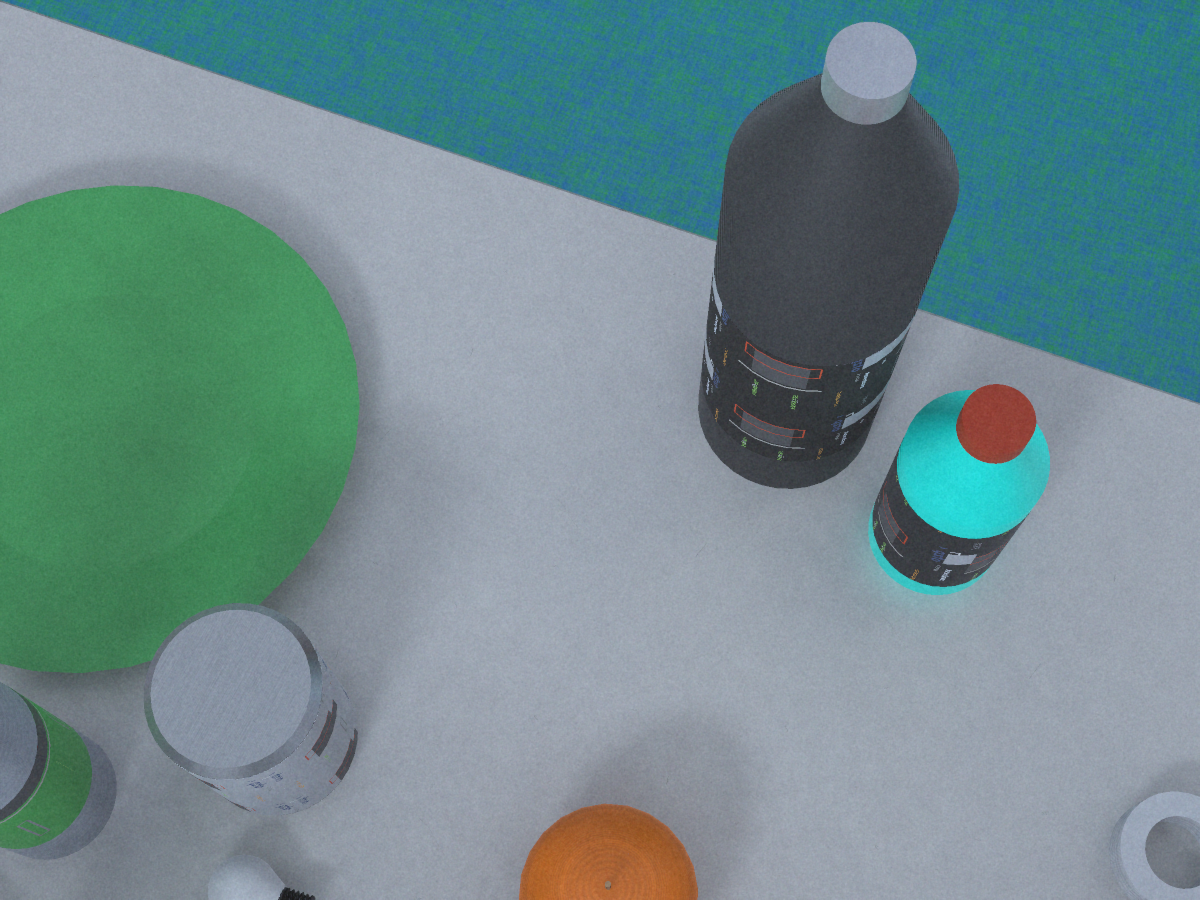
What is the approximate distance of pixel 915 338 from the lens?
867 millimetres

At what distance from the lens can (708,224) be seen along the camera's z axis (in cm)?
160.0

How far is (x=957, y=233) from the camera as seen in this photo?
1.594 meters

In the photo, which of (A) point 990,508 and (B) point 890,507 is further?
(B) point 890,507

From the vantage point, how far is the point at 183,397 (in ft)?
2.806

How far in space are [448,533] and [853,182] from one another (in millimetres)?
321

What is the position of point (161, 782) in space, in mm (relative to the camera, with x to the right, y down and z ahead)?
(-205, 156, 792)

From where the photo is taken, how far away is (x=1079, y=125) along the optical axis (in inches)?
64.29

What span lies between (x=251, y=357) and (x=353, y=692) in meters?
0.182

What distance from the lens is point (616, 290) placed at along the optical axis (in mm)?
878

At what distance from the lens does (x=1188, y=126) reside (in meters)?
1.631

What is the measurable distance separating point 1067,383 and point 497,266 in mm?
298

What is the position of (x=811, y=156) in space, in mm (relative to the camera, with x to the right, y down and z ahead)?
(74, -103, 593)

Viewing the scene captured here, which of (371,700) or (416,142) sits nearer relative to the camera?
(371,700)

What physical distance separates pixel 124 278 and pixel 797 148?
42.2cm

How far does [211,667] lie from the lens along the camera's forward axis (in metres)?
0.699

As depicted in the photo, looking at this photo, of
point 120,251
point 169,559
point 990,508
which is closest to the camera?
point 990,508

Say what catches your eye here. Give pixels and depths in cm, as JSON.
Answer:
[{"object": "bottle", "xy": [958, 489], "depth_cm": 71.0}]
